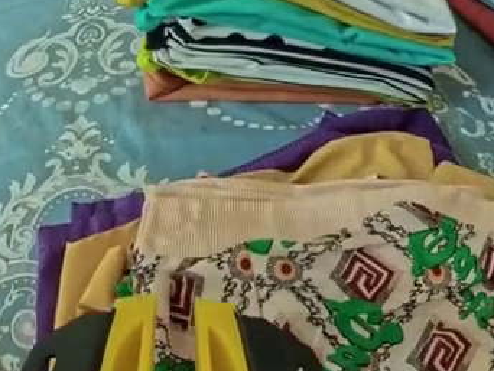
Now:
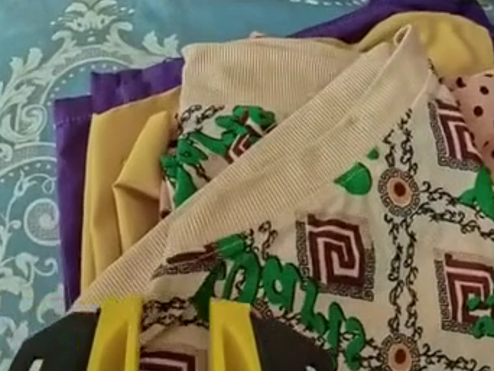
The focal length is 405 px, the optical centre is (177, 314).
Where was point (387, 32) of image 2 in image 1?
[323, 159]
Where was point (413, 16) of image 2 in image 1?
[349, 140]
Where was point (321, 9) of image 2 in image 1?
[275, 135]
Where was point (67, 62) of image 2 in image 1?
[55, 189]
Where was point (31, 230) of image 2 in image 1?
[15, 335]
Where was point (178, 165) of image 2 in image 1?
[129, 290]
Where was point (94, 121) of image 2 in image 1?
[68, 249]
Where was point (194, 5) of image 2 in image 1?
[164, 136]
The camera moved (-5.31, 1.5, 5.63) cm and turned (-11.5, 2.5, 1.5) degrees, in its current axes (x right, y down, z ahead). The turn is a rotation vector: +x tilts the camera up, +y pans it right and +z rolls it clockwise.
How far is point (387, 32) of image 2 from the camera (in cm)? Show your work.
Match in image 1: (323, 159)
Lens distortion: too large to triangulate
Depth ≈ 24.6 cm
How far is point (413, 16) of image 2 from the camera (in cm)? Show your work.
Match in image 1: (349, 140)
Lens distortion: too large to triangulate
Depth ≈ 24.0 cm
